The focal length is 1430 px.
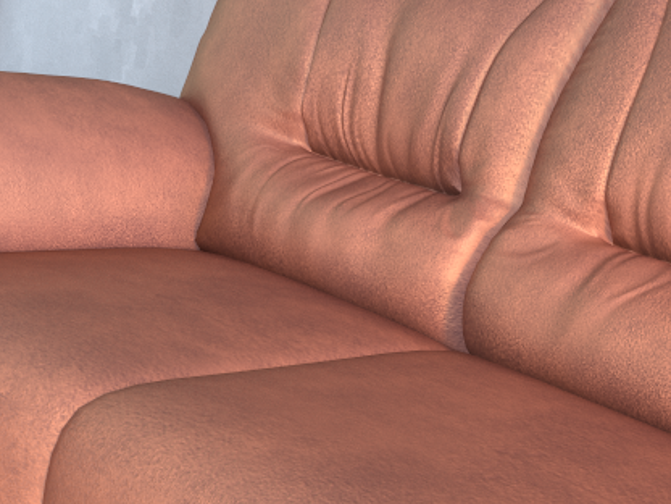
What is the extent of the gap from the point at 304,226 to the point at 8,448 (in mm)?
643

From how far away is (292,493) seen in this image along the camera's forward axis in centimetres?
126

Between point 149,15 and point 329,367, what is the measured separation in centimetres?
255

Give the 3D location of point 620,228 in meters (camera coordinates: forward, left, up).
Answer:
(1.79, -0.35, 0.03)

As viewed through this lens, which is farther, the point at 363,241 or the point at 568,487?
the point at 363,241

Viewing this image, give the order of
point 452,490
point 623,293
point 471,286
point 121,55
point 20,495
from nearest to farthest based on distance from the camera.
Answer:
point 452,490, point 20,495, point 623,293, point 471,286, point 121,55

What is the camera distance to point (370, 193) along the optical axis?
6.56 feet

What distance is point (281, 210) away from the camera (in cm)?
202

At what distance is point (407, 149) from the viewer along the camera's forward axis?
202cm

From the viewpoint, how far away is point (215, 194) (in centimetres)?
216

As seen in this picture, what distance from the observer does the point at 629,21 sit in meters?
1.84

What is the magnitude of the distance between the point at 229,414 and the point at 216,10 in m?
1.07

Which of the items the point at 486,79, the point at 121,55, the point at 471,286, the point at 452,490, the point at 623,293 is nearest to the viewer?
the point at 452,490

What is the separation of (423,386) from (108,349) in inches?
13.7

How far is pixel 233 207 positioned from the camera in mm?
2096

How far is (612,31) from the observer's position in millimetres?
1850

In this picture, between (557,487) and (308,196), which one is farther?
(308,196)

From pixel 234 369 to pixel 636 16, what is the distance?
696 mm

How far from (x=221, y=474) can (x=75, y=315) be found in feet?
1.35

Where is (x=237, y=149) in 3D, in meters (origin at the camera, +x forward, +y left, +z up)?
(2.17, 0.15, 0.16)

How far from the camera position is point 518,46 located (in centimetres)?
192

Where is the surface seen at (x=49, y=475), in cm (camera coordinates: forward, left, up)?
(142, 28, -22)

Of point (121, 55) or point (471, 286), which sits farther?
point (121, 55)
